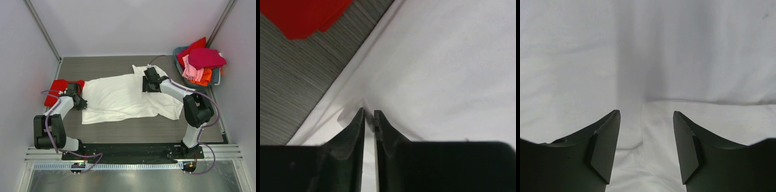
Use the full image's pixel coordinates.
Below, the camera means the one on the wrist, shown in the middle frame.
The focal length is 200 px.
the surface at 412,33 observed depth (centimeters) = 15.2
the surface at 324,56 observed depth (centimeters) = 14.2
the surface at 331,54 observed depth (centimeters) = 14.3
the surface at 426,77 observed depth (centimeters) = 17.8
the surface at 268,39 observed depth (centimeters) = 12.5
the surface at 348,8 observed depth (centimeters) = 12.9
